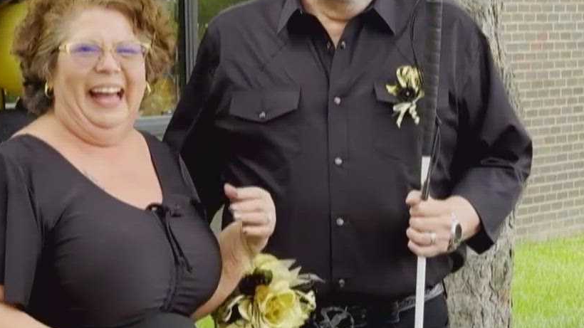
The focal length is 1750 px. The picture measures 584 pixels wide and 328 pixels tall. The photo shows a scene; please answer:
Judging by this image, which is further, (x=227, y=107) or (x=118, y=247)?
(x=227, y=107)

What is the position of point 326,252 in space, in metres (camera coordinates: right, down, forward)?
(0.08, 0.21, 4.15)

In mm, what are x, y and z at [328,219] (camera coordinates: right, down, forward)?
(86, 131, 4155)

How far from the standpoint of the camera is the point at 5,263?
3373 mm

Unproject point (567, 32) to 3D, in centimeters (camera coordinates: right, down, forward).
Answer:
(244, -116, 1582)

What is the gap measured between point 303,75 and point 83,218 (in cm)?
94

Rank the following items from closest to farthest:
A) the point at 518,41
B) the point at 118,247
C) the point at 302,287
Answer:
1. the point at 118,247
2. the point at 302,287
3. the point at 518,41

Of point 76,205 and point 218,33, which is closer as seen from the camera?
point 76,205

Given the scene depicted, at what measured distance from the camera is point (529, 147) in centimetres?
438

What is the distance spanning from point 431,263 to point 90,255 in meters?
1.09

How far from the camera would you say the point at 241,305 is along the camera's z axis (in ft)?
12.8

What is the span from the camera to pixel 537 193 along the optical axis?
15.2 m

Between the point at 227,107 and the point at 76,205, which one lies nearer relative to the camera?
the point at 76,205

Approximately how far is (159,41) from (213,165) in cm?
70

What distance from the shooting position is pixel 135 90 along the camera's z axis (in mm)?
3596

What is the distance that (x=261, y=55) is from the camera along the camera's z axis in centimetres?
424

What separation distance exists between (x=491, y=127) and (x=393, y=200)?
34 cm

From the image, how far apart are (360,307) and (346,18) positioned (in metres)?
0.69

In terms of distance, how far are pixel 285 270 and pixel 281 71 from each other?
0.54 meters

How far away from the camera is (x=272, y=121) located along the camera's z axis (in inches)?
165

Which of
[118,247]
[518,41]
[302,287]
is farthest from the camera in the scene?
[518,41]

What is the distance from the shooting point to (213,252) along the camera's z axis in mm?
3698

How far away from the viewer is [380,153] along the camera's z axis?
4192mm
